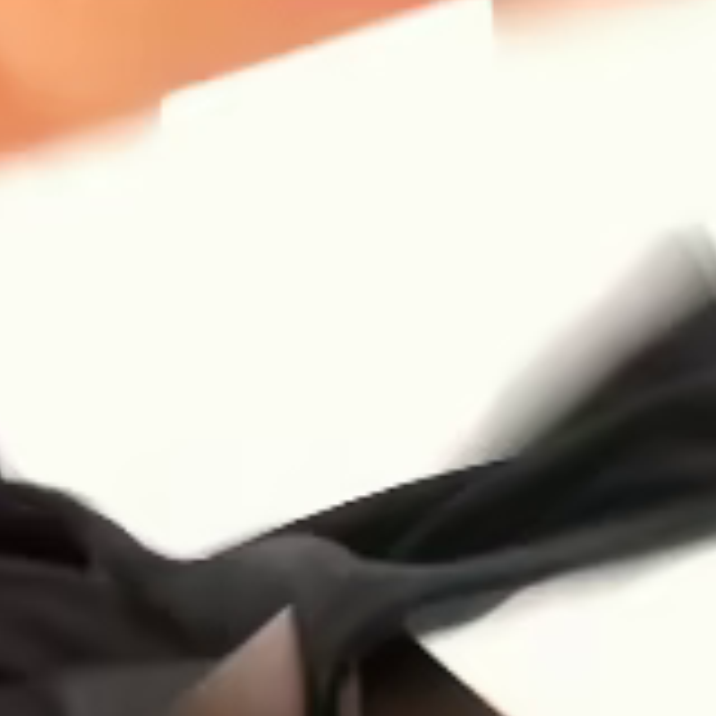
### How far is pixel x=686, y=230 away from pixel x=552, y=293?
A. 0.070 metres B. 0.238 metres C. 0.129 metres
A

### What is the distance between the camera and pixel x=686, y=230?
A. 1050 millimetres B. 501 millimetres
B

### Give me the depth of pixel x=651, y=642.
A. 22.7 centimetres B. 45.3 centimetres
B

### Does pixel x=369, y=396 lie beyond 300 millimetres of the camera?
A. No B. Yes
B

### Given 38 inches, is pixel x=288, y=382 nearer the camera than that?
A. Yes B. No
A

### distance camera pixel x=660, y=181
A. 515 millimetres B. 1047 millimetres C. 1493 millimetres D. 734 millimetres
A

